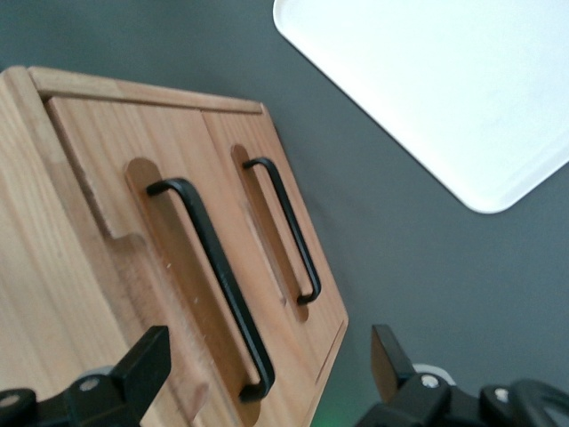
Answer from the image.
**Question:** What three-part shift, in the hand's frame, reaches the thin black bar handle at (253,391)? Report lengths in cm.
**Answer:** left by 1.6, down by 8.5 and forward by 7.9

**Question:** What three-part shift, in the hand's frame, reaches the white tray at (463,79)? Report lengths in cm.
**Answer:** right by 20.6, up by 17.4 and forward by 25.4

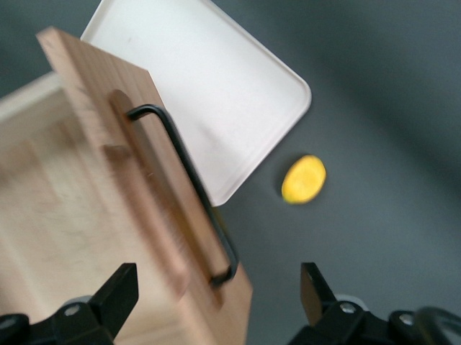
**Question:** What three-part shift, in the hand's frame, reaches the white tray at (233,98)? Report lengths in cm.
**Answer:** right by 0.6, up by 13.7 and forward by 33.4

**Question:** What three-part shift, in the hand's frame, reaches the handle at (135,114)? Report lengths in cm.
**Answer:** left by 7.3, up by 9.1 and forward by 8.8

